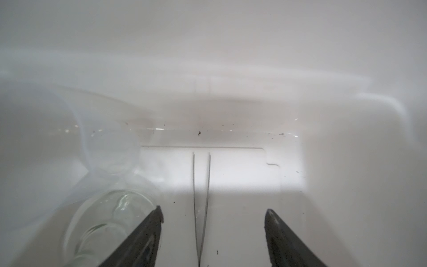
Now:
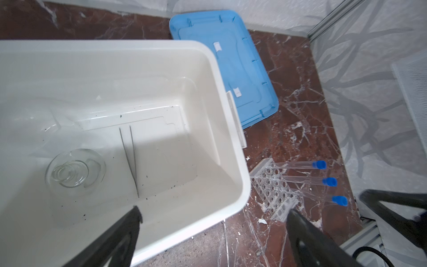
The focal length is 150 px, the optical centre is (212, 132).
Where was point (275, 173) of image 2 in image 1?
out of view
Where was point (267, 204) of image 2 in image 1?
out of view
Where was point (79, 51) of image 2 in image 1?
out of view
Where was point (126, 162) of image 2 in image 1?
[191, 218]
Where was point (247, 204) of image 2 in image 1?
out of view
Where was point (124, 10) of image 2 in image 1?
out of view
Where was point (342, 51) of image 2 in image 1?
out of view
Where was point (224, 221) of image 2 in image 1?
out of view
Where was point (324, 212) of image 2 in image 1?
out of view
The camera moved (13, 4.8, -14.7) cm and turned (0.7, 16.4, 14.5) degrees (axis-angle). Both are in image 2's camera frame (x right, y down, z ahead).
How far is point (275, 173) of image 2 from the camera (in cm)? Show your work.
Same point in image 1: out of view, so can't triangulate
Depth by eye ≈ 44.1 cm
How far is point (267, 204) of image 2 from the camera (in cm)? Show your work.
Same point in image 1: out of view, so can't triangulate
Depth by eye ≈ 41.2 cm
